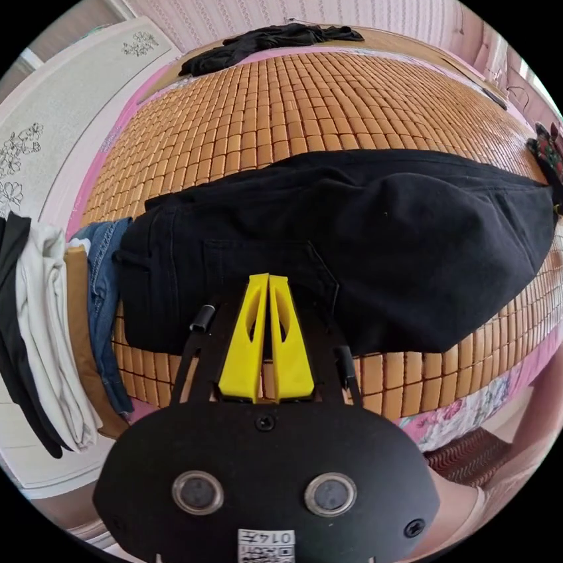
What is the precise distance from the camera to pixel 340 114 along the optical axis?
0.286 metres

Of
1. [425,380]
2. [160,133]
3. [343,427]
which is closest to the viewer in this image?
[343,427]

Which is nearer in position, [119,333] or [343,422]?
[343,422]

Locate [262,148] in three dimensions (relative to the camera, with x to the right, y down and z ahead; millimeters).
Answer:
(-33, -246, 293)

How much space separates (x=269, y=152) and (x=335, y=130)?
0.138 m

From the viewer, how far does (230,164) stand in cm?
29.7

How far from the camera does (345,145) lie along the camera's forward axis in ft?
0.884

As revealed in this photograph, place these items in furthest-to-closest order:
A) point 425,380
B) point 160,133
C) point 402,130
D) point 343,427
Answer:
1. point 160,133
2. point 402,130
3. point 425,380
4. point 343,427

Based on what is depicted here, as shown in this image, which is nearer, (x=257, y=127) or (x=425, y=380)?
(x=425, y=380)

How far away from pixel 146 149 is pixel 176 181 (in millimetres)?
266

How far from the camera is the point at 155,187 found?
1.057ft

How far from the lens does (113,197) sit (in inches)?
13.81

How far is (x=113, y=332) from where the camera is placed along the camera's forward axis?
0.274 metres

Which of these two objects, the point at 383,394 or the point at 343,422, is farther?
the point at 383,394

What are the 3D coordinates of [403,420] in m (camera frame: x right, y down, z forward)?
(0.176, 0.198, 0.190)

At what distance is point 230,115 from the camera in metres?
0.334

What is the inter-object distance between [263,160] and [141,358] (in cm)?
41.3

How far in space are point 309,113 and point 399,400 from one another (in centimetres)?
53.7

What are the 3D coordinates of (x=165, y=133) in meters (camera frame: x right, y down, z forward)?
(-0.329, -0.421, 0.367)

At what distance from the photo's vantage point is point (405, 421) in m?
0.189

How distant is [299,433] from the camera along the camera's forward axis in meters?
0.045

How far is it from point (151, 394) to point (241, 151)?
47.8 cm

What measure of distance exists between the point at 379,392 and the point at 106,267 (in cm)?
45.8
